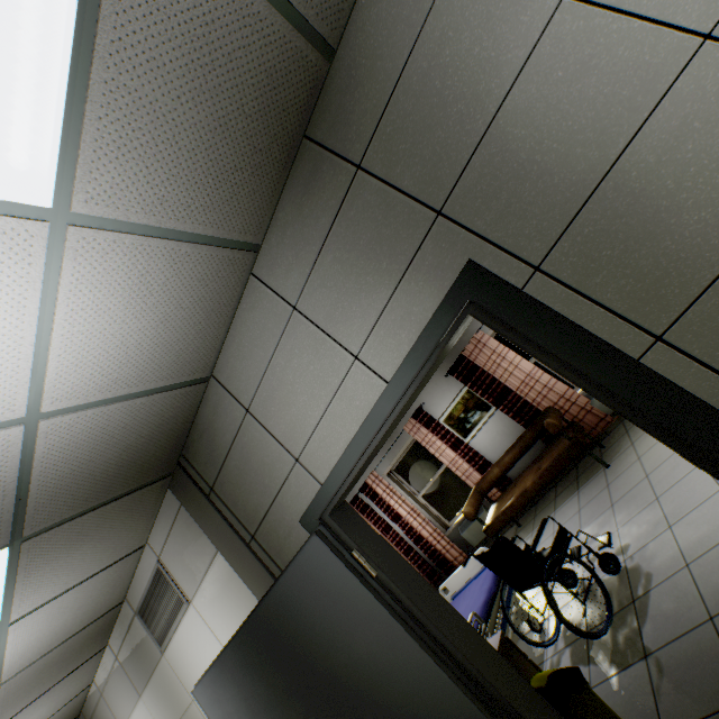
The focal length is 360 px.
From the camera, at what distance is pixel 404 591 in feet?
6.64

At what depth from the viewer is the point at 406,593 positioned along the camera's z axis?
2018 mm

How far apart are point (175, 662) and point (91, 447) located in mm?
2744

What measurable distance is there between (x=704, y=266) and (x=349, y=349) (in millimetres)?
1445

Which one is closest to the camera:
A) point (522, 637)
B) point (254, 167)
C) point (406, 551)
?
point (254, 167)

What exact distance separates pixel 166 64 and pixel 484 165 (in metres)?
1.24

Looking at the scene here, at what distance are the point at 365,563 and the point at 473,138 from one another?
2.22 meters

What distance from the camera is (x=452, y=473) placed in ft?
23.7

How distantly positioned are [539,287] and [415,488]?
23.0 feet

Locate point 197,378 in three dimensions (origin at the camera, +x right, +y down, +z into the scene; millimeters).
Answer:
(-1094, 125, 2422)

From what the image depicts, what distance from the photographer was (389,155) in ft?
5.53

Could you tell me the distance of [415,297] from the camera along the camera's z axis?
1.72m

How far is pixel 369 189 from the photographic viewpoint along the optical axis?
1.76 meters

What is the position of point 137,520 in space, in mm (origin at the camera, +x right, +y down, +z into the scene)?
(-1832, 1331, 2969)

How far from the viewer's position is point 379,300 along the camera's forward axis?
1.82m

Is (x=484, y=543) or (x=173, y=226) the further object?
(x=484, y=543)

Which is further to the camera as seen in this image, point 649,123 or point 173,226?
point 173,226

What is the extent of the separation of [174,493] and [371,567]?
5.99 ft

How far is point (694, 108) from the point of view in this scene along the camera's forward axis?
3.82ft

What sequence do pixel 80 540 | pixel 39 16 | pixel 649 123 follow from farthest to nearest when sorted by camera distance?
pixel 80 540, pixel 649 123, pixel 39 16

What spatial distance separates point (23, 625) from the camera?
2.65m

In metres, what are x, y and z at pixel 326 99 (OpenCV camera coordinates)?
(-0.17, -1.30, 1.80)
